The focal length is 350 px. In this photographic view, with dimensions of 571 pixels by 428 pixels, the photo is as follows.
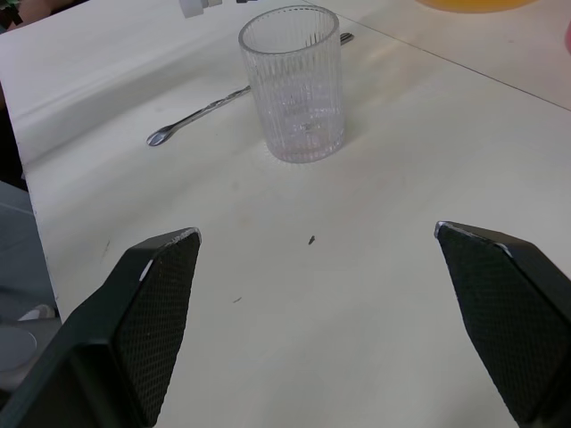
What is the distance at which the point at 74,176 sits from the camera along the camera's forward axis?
1.068ft

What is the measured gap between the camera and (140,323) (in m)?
0.065

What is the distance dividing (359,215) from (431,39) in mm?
251

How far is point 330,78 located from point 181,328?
20.9 cm

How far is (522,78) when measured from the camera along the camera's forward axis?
12.31 inches

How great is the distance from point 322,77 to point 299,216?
0.323ft

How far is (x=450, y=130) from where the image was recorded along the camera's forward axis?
0.287m

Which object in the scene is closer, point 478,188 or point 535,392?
point 535,392

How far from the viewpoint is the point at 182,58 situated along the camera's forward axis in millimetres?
433

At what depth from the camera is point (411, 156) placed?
0.908 feet

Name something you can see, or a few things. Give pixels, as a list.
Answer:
- ribbed glass (293, 85)

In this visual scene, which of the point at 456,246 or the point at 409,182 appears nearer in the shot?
the point at 456,246

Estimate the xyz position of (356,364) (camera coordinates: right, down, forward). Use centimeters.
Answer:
(3.8, 8.1, 18.5)

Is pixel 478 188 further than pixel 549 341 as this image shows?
Yes

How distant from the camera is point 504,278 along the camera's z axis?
0.236 ft

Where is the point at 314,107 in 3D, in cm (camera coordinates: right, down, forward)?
(2.2, -7.4, 25.3)

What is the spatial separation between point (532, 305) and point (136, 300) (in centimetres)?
7.3

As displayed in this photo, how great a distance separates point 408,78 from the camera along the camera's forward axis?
340 millimetres
